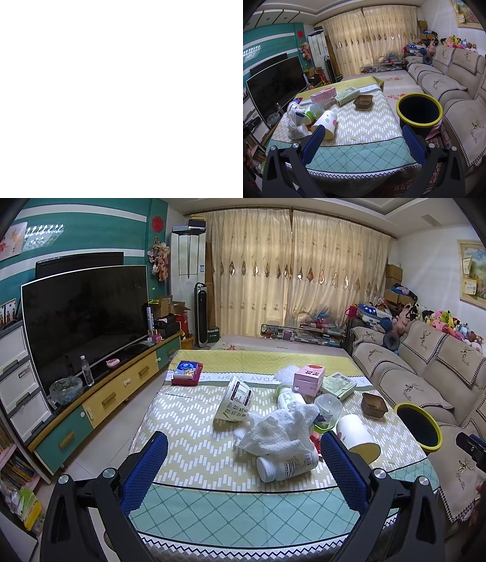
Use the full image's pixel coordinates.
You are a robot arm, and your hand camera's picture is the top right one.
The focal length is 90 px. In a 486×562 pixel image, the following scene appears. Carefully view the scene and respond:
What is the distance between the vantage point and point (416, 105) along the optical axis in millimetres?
485

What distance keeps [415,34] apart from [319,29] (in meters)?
3.021

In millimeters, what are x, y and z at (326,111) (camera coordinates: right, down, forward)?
(-133, 42, 318)

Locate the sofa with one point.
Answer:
(455, 91)

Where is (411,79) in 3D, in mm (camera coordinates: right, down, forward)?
(1031, -437, 1808)

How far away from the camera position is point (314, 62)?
247.0 cm

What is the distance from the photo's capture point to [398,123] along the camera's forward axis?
292 millimetres

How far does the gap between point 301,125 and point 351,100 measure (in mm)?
258

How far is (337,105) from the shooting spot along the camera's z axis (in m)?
0.442

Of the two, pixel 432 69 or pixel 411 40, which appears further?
pixel 411 40

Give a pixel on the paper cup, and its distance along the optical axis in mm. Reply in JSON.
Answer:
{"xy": [326, 123], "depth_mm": 264}

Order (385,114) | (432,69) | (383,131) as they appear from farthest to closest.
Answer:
1. (432,69)
2. (385,114)
3. (383,131)

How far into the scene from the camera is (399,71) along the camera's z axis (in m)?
2.333

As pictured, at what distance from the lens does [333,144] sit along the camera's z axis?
25.5 centimetres

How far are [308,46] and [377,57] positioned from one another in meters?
2.248

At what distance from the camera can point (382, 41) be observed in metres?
2.518

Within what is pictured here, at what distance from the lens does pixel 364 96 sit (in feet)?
1.370

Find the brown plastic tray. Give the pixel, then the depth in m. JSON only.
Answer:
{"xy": [363, 101], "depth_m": 0.391}

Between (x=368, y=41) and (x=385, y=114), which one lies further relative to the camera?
(x=368, y=41)

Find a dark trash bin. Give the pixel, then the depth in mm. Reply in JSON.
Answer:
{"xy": [419, 109], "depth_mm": 482}

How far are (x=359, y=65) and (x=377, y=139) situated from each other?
10.064 feet
